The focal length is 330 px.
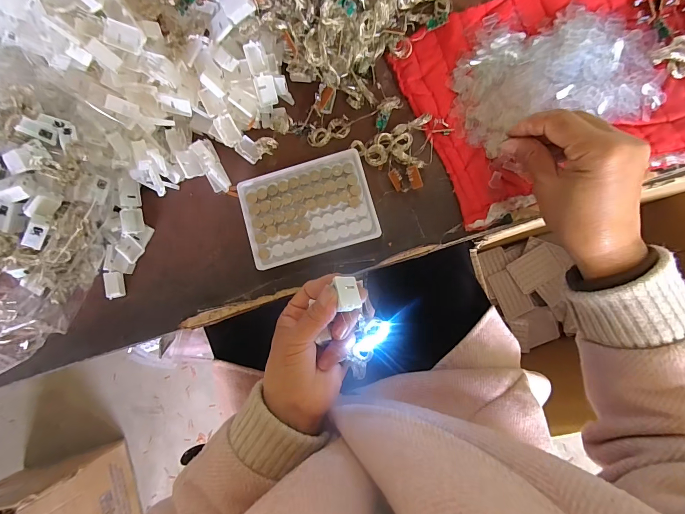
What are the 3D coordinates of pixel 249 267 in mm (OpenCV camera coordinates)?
(-97, 10, 349)

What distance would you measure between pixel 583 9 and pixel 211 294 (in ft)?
1.559

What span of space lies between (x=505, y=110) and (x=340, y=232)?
20.4cm

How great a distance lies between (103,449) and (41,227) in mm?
1056

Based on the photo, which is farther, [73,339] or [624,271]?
[73,339]

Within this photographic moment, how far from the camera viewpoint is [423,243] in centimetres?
33.8

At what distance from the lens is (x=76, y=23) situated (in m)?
0.281

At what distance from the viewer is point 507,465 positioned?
207mm

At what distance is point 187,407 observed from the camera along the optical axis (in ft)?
3.471

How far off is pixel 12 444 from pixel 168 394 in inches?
24.73

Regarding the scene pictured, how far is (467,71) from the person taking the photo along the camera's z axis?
1.115 feet

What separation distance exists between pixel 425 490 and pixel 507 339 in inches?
12.73

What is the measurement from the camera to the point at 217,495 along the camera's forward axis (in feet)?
0.898

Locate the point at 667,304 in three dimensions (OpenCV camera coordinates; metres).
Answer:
(0.230, 0.034, 0.237)

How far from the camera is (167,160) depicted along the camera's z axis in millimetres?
345

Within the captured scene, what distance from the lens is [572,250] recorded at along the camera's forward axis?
0.261 metres

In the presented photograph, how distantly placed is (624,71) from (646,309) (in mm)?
241

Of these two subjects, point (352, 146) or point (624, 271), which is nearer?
point (624, 271)

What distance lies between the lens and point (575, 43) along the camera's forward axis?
0.319m

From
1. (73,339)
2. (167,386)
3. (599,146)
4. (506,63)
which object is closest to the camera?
(599,146)

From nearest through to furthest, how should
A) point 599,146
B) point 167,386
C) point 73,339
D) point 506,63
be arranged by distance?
point 599,146
point 506,63
point 73,339
point 167,386

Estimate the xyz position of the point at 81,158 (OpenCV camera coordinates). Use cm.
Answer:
(-23.4, -8.9, 30.0)

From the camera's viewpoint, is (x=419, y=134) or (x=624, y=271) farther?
(x=419, y=134)
